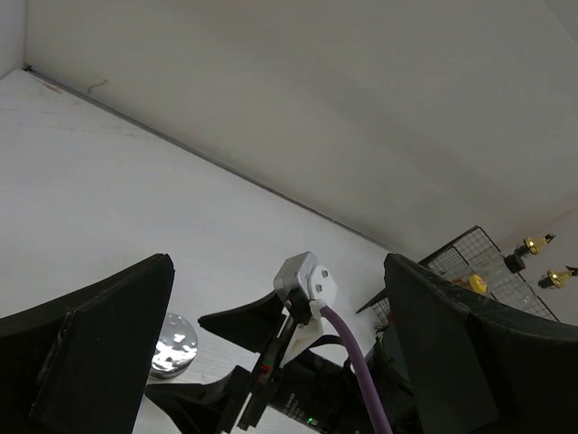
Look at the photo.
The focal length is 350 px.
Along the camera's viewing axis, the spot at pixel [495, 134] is 72.9 cm out.
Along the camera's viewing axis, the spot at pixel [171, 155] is 67.9 cm out.
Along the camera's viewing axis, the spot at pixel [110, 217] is 52.7 cm out.
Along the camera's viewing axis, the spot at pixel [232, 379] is 24.2 cm out.
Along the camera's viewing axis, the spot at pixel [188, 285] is 53.6 cm out.
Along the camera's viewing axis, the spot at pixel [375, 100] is 67.1 cm out.
